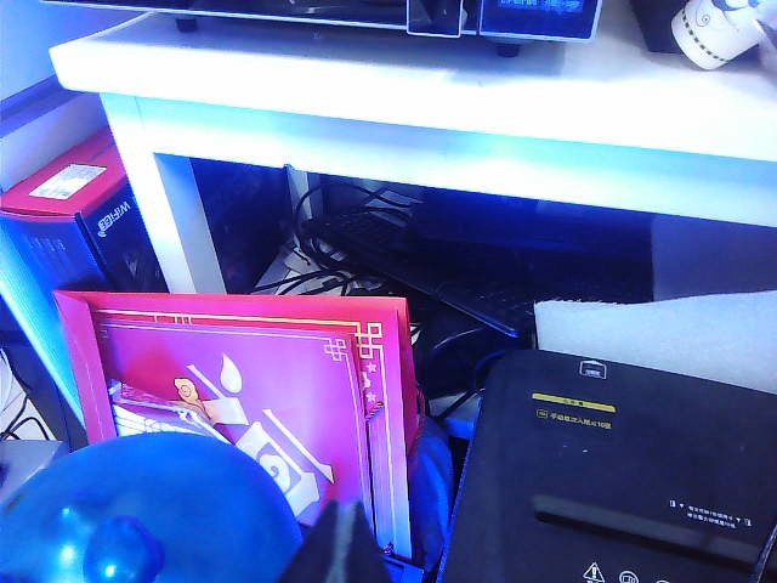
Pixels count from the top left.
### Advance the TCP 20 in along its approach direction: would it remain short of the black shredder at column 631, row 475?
nope

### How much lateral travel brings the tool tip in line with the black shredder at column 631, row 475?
7.4 in to the right

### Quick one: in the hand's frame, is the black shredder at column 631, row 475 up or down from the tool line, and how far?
10.4 in down

